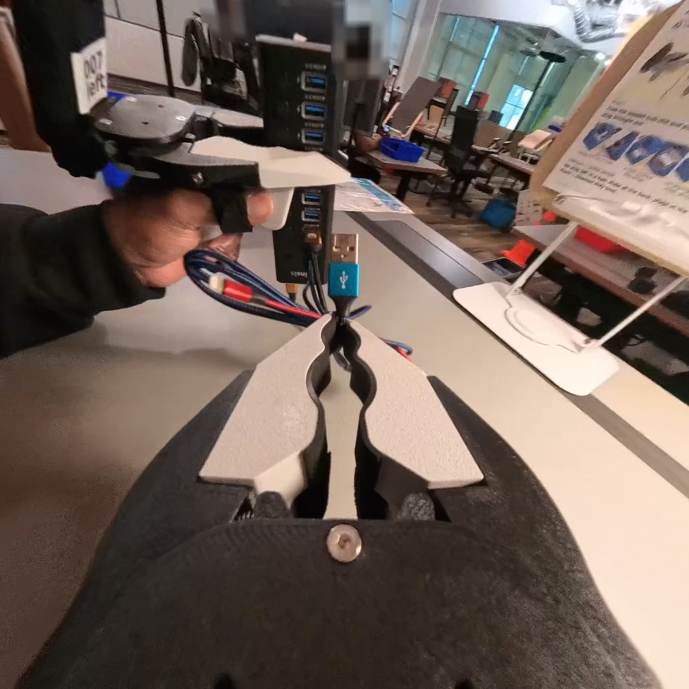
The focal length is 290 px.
Estimate the real-world distance between point (32,616) and point (219,180). Report lengths in cm. Roughly is fine.

25

Please tell me the depth of point (366,249) as seen from the camera. Report lengths in cm. Roughly is fine.

52

How far off is point (645,125) from whoever took this picture? Report lengths in cm. Roughly is fine.

35

